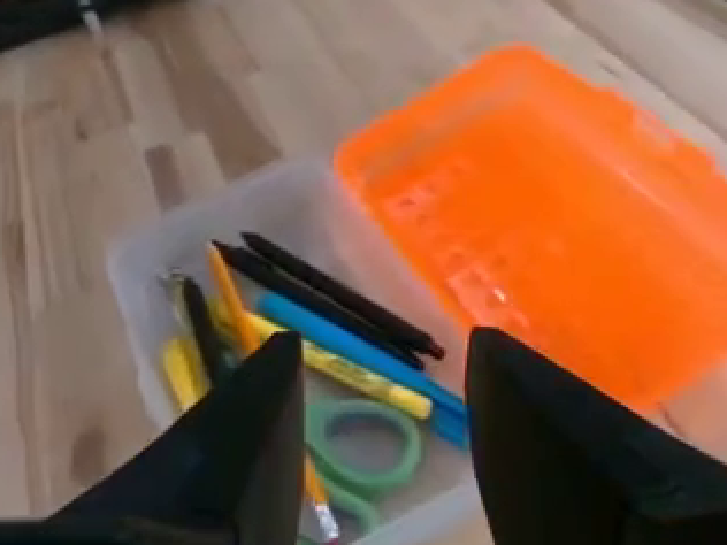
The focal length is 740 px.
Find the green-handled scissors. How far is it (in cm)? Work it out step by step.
Position in the image: (360, 486)
Edge pixels: (321, 475), (419, 437)
Apparent size = √((419 - 321)² + (475 - 437)²) = 105 px
Physical size ≈ 4.4 cm
Depth = focal length · physical size / apparent size = 740 · 4.4 / 105 = 31.0 cm
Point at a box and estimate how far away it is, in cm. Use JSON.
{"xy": [288, 203], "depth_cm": 43.1}
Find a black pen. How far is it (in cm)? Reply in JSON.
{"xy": [346, 297], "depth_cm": 37.1}
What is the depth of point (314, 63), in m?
0.552
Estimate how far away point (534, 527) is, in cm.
7.7
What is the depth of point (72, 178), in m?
0.512
